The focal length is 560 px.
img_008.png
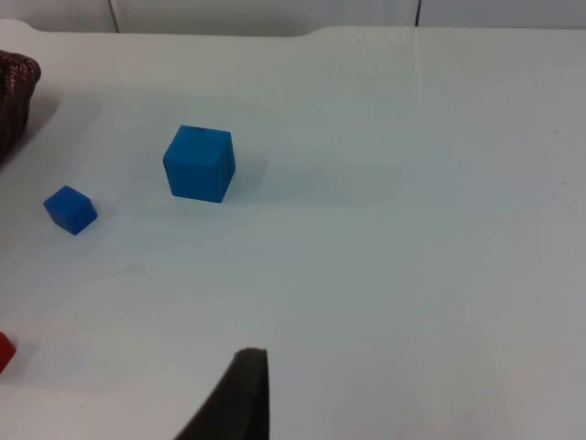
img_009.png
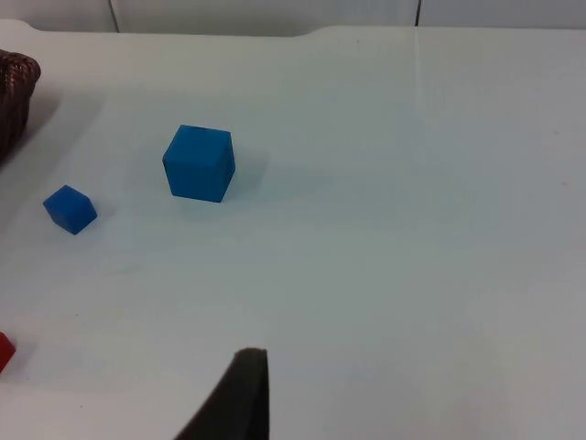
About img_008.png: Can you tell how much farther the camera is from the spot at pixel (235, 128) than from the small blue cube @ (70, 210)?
10.9 centimetres
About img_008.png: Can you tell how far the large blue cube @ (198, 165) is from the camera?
49.6 centimetres
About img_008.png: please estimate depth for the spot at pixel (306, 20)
73.6 centimetres
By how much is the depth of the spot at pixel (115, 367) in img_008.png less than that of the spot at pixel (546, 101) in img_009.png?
19.1 centimetres
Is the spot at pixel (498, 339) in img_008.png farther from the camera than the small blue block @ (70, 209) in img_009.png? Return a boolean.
false
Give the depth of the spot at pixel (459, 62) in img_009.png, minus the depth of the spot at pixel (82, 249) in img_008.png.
16.8 centimetres
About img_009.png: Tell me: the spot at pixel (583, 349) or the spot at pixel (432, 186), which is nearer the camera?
the spot at pixel (583, 349)
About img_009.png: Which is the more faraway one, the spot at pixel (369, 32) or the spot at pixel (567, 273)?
the spot at pixel (369, 32)
